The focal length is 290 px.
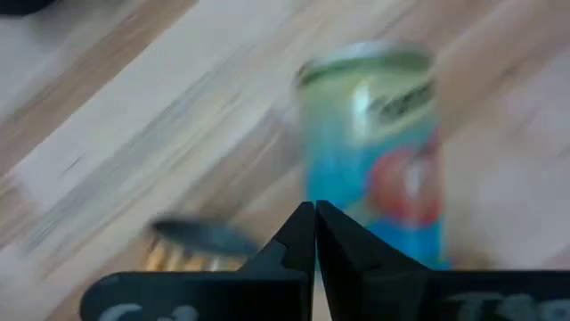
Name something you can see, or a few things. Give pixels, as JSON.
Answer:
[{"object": "blue can", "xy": [385, 152]}, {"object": "short yellow can", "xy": [191, 245]}]

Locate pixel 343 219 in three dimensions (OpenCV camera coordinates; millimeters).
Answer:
(17, 17, 86)

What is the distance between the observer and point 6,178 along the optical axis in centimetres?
21.7

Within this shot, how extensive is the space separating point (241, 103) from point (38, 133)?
159 mm

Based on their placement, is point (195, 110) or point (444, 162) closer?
point (444, 162)

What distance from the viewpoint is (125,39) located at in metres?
0.206

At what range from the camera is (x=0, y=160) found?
218 millimetres

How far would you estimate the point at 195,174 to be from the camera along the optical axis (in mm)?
195

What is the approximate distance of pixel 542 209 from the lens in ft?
0.538

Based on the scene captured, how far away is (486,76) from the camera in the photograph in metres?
0.171

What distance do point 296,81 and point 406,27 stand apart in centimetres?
7.6

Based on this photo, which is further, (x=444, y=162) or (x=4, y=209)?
(x=4, y=209)

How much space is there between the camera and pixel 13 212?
215mm

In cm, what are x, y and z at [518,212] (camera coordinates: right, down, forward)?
(13.4, 2.9, 16.6)

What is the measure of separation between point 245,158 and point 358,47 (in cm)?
10.1

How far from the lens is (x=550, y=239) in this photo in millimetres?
163

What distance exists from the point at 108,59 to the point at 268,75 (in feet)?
0.394

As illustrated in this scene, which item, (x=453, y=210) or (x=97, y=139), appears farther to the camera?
(x=97, y=139)
